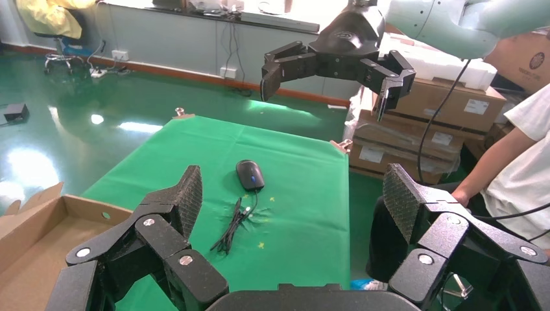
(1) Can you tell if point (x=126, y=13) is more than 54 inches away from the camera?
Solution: yes
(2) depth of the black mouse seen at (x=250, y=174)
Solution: 27.1 inches
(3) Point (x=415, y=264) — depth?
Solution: 3.2 inches
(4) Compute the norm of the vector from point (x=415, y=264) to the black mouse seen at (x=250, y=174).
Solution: 24.2 inches
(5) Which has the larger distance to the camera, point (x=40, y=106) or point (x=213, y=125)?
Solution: point (x=40, y=106)
